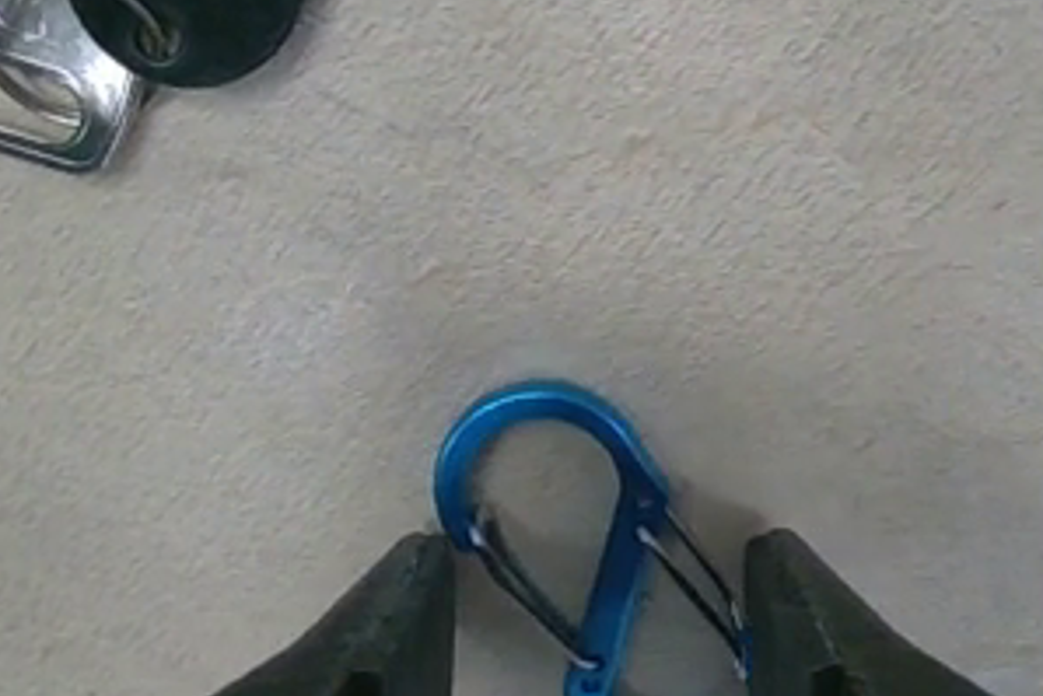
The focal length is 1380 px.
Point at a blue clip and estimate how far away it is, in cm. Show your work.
Position in the image: (596, 638)
Endpoints: (544, 628), (684, 529)
Span in pixels = √((684 - 544)² + (628 - 529)²) = 171 px
True span ≈ 1.9 cm
Depth = focal length · true span / span in pixels = 1380 · 1.9 / 171 = 15.3 cm
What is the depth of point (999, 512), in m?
0.15
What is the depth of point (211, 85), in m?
0.13
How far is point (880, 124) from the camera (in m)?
0.13
